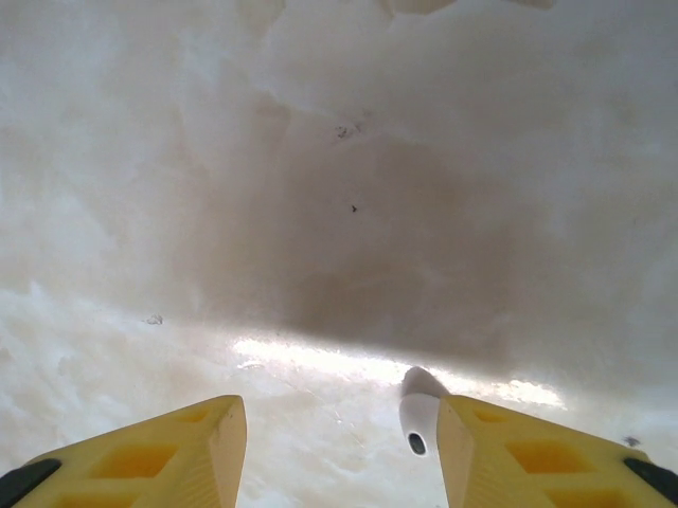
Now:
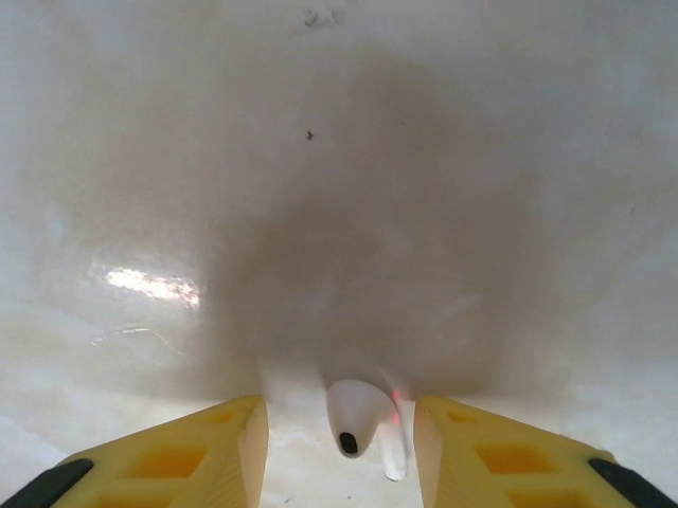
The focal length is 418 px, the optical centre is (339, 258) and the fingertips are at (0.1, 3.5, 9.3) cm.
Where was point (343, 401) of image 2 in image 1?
[413, 411]
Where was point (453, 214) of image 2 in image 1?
[475, 248]
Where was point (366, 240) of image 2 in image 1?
[408, 279]
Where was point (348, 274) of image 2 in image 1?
[399, 307]
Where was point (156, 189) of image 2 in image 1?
[255, 264]
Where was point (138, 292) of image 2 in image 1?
[251, 338]
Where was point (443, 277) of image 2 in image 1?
[478, 301]
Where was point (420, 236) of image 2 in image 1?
[451, 270]
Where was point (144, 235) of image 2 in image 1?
[251, 297]
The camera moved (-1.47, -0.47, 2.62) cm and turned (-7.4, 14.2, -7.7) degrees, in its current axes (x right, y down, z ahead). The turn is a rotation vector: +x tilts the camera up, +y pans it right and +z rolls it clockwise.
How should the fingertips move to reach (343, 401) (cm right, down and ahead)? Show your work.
Same point in image 1: (413, 411)
Lens distortion: small
Corrected for the turn = (413, 411) rotated by (7.4, -14.2, 7.7) degrees = (291, 353)
Disparity in x = 291 − 343 = -52 px
Pixels from centre = 291 − 339 = -48 px
Depth = (focal length × move right − pixels from centre × move ahead) / disparity = (418 × (-1.47) − (-48) × 2.62) / (-52) = (-614.46 − (-125.76)) / (-52) = -488.7 / (-52) = 9.4 cm
Right of the camera = (x − centre x) × depth / focal length = (343 − 339) × 9.4 / 418 = 0.1 cm
Down from the camera = (y − centre y) × depth / focal length = (401 − 258) × 9.4 / 418 = 3.2 cm
From the fingertips = (right, down, depth) − fingertips = (0.1, 3.2, 9.4) − (0.1, 3.5, 9.3) = (0.0, -0.3, 0.1) cm
Would closing now pinch that exact spot? yes
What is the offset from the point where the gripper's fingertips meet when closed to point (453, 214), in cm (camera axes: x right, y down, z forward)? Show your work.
Same point in image 1: (475, 248)
Lens distortion: small
Corrected for the turn = (475, 248) rotated by (7.4, -14.2, 7.7) degrees = (371, 206)
Disparity in x = 371 − 453 = -82 px
Pixels from centre = 371 − 339 = 32 px
Depth = (focal length × move right − pixels from centre × move ahead) / disparity = (418 × (-1.47) − 32 × 2.62) / (-82) = (-614.46 − 83.84) / (-82) = -698.3 / (-82) = 8.5 cm
Right of the camera = (x − centre x) × depth / focal length = (453 − 339) × 8.5 / 418 = 2.3 cm
Down from the camera = (y − centre y) × depth / focal length = (214 − 258) × 8.5 / 418 = -0.9 cm
From the fingertips = (right, down, depth) − fingertips = (2.3, -0.9, 8.5) − (0.1, 3.5, 9.3) = (2.2, -4.4, -0.8) cm
Would closing now pinch that exact spot? no
